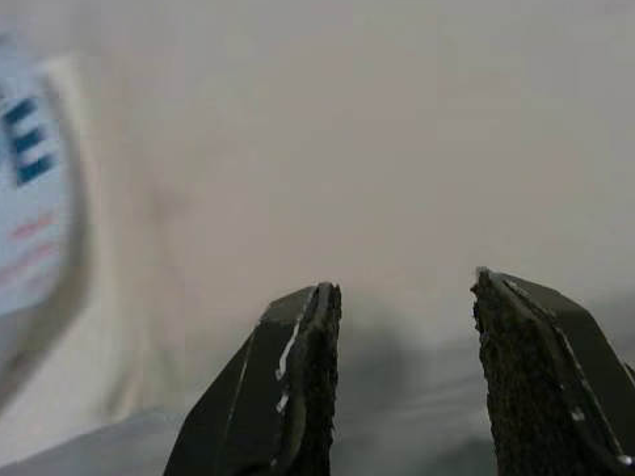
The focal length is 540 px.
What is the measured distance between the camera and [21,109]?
0.256 m

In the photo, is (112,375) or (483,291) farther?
(112,375)

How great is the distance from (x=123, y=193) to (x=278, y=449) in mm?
216

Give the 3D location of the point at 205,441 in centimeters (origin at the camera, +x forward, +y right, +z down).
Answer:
(6.6, -1.4, 2.5)

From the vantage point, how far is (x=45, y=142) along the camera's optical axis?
0.814 ft

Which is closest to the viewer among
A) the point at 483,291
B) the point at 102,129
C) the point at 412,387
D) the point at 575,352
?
the point at 575,352

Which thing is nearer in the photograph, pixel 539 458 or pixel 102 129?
pixel 539 458

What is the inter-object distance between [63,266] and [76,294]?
1.3cm

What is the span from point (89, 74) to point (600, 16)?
0.807 feet

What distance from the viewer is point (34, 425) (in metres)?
0.220

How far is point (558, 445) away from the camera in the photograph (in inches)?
2.59

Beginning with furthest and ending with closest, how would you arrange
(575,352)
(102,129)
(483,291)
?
(102,129)
(483,291)
(575,352)

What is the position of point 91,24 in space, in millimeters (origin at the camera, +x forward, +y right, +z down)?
(289, -119, -113)

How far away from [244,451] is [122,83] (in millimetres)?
250

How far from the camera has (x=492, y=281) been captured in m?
0.098

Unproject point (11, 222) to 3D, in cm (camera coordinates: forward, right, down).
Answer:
(23.9, -13.2, -0.7)

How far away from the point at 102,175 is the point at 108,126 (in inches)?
1.04

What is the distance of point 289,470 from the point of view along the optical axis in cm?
6.2

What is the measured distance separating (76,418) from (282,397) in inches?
7.15

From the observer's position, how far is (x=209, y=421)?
68 millimetres

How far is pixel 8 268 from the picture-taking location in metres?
0.234

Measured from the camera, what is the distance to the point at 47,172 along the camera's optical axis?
241mm
